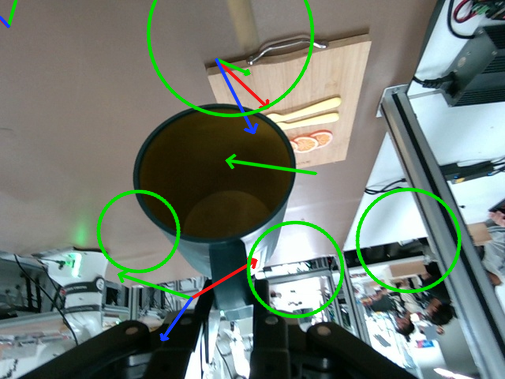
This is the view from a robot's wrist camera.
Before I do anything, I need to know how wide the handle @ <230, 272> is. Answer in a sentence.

Edge to edge, the handle @ <230, 272> spans 17 millimetres.

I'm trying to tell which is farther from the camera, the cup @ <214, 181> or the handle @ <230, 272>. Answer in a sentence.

Of the cup @ <214, 181> and the handle @ <230, 272>, the camera is farther from the cup.

